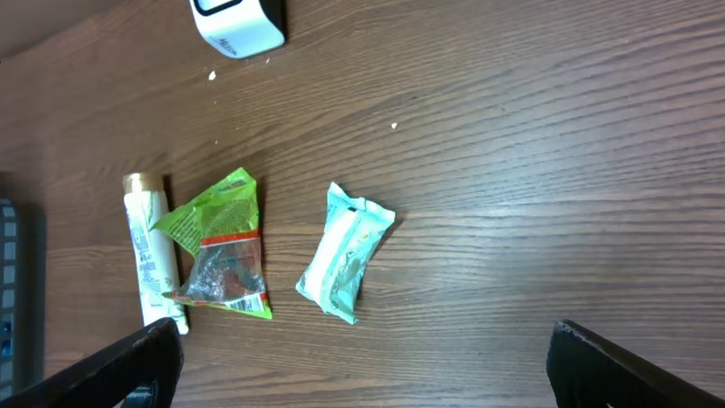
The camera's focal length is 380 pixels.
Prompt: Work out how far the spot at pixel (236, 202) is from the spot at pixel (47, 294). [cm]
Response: It's about 46.6 centimetres.

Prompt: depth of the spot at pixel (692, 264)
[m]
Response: The spot at pixel (692, 264) sits about 0.280 metres away.

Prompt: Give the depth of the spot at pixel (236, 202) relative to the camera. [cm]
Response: The spot at pixel (236, 202) sits about 42.2 centimetres away.

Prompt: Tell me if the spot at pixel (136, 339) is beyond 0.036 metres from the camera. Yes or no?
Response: Yes.

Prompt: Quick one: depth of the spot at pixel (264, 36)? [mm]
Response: 429 millimetres or so.

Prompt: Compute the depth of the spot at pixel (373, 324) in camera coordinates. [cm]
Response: About 38.4 centimetres.

